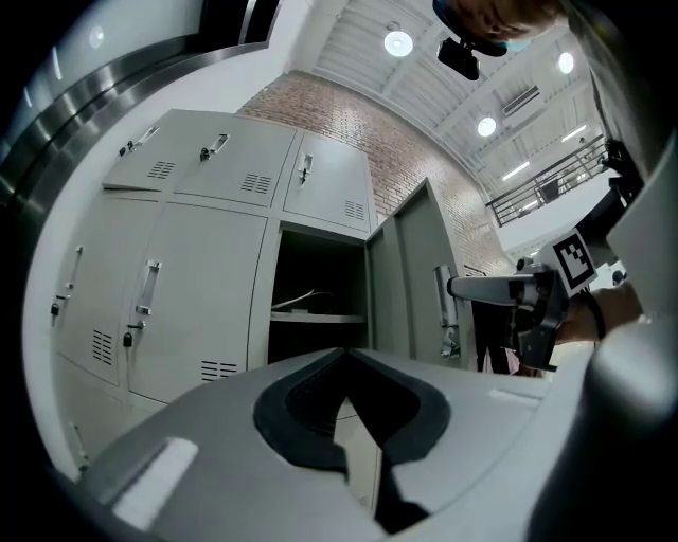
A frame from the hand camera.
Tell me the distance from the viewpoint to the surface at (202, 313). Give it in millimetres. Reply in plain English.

Relative to the camera, the surface at (202, 313) sits at a depth of 237 millimeters.

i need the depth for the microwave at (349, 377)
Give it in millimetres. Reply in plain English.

I can't tell, because I don't see any microwave.

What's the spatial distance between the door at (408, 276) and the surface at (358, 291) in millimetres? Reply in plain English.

The 3D distance between the door at (408, 276) and the surface at (358, 291) comes to 188 millimeters.

